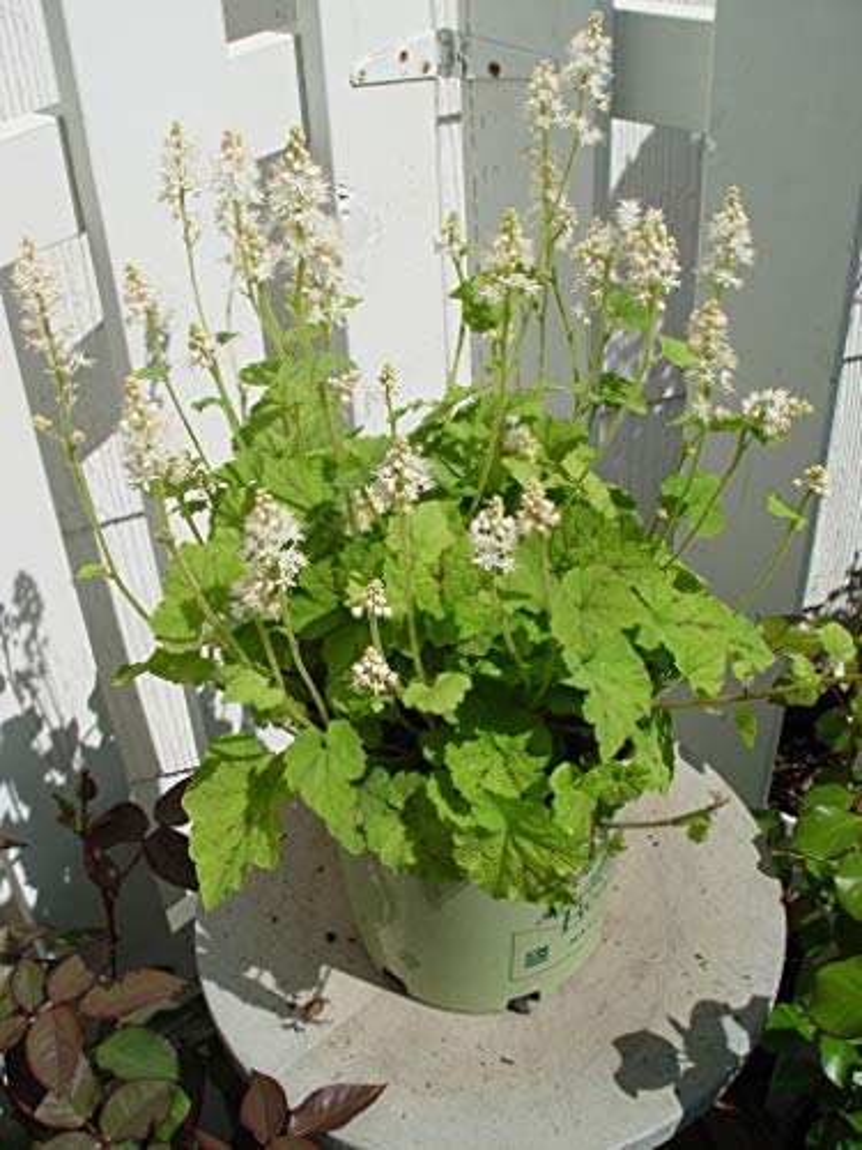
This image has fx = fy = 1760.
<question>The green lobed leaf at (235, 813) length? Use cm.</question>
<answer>about 9.7cm</answer>
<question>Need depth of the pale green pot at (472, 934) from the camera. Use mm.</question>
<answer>about 1031mm</answer>
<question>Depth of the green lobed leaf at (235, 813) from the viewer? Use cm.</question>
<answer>about 98.9cm</answer>
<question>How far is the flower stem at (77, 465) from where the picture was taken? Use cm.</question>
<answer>about 97.7cm</answer>
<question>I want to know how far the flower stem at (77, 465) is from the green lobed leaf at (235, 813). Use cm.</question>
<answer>about 21.4cm</answer>
